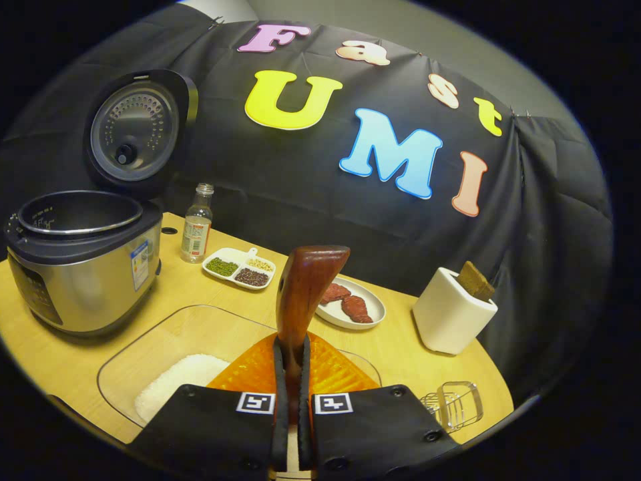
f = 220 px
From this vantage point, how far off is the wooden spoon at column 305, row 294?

Approximately 9.9 cm.

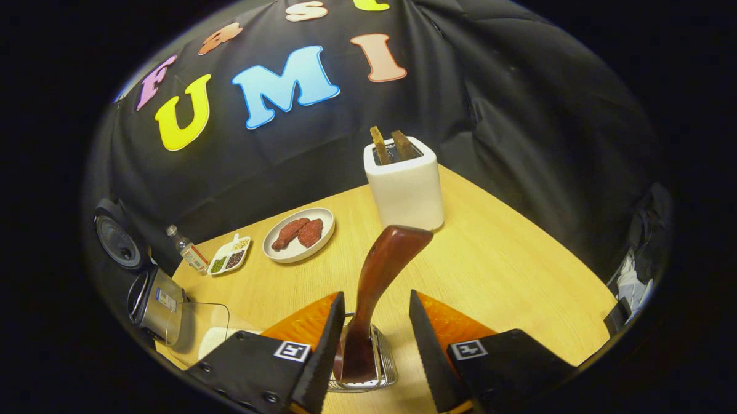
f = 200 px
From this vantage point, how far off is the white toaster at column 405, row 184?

Approximately 30.9 cm.

